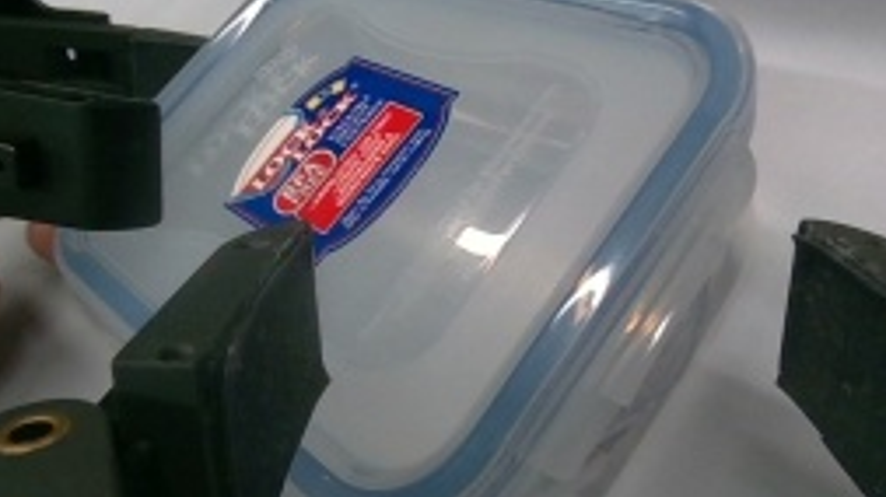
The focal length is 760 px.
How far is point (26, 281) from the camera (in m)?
0.257
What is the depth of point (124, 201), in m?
0.127
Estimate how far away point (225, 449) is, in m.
0.067
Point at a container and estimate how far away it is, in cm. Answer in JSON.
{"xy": [488, 117], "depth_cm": 11.8}
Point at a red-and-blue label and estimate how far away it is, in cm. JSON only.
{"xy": [337, 155], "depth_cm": 12.7}
